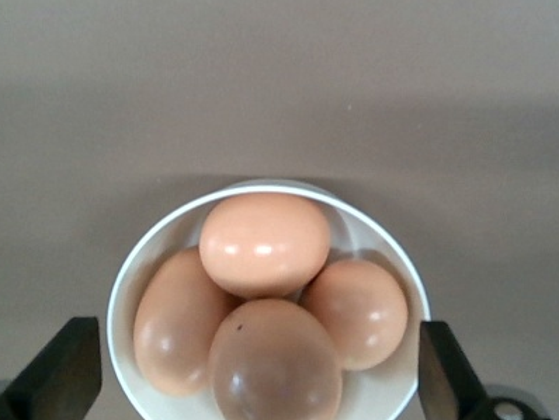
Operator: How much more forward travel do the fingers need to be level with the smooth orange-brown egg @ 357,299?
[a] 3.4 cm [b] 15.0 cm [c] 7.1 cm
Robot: [a] 3.4 cm
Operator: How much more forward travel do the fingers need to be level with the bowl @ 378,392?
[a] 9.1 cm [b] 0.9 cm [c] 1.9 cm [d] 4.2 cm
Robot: [d] 4.2 cm
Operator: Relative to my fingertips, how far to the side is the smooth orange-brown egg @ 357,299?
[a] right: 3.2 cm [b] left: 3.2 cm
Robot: [a] right: 3.2 cm
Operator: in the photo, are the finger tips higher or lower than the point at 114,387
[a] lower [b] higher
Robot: [b] higher
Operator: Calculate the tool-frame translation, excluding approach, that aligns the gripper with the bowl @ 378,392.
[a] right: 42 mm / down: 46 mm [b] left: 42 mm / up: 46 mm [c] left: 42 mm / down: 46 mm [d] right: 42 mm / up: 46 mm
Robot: [a] right: 42 mm / down: 46 mm
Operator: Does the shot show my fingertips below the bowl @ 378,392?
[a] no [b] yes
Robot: [a] no
